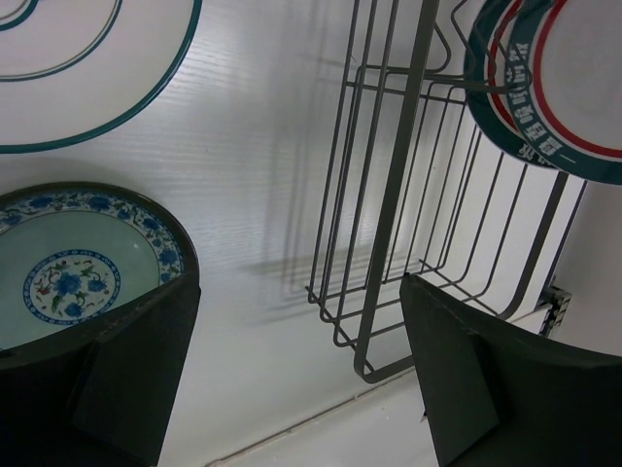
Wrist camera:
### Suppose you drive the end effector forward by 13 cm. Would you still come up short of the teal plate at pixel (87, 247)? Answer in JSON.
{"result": false}

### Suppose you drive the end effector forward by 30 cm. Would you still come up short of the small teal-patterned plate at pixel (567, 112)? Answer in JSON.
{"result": false}

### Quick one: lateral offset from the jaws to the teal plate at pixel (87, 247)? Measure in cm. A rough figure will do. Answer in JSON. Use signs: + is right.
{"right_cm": -14}

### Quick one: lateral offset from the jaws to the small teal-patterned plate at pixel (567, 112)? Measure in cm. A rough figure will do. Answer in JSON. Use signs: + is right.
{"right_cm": 21}

